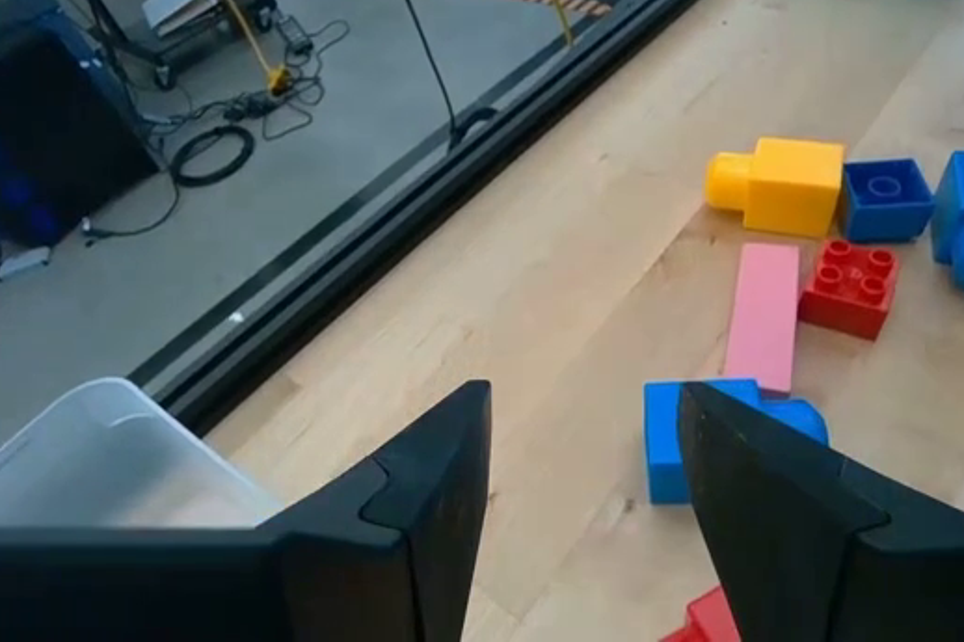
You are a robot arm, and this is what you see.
What 3D move in camera directions (left/right, up/down, forward/back) takes the small red block located at (847, 294) to the position of the pink bar located at (760, 347)? No need to be exact.

left 0.04 meters, down 0.02 meters, back 0.01 meters

With fingers that open to 0.01 meters, is the small red block located at (847, 294) too wide for the gripper to close around it? Yes or no?

yes

Down or up in the picture: which way must the pink bar go to end up at the blue square block located at (884, 211)?

up

